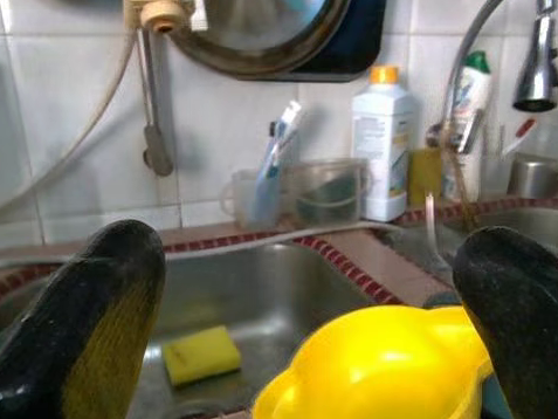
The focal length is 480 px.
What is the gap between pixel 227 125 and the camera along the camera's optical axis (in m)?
0.689

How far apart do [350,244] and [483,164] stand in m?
0.321

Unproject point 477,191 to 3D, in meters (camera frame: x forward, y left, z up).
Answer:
(0.789, -0.336, 0.031)

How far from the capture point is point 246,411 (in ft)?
1.119

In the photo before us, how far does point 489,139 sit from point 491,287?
0.780 meters

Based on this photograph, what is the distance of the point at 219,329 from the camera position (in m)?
0.663

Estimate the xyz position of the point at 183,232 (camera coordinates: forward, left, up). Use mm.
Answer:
(690, 140, -33)

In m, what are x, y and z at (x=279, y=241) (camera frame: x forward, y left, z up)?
(0.658, -0.001, -0.044)

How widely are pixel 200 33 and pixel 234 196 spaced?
225mm

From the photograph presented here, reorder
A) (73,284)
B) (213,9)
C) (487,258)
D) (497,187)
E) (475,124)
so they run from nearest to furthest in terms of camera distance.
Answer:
(73,284), (487,258), (213,9), (475,124), (497,187)

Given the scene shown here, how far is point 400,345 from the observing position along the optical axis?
1.005 feet

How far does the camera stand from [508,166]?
32.14 inches

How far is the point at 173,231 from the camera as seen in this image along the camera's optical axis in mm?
695

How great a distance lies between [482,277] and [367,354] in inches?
9.29

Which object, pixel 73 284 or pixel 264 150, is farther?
pixel 264 150

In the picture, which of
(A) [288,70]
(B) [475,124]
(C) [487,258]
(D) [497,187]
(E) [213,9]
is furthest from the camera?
(D) [497,187]

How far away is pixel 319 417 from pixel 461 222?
57.5 cm

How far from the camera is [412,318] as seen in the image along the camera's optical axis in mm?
305

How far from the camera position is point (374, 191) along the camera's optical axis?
70.0cm

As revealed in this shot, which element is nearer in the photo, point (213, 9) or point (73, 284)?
point (73, 284)

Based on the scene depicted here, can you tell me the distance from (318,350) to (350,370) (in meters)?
0.024

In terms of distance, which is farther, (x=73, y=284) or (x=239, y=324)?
(x=239, y=324)

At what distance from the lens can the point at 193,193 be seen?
2.297 ft
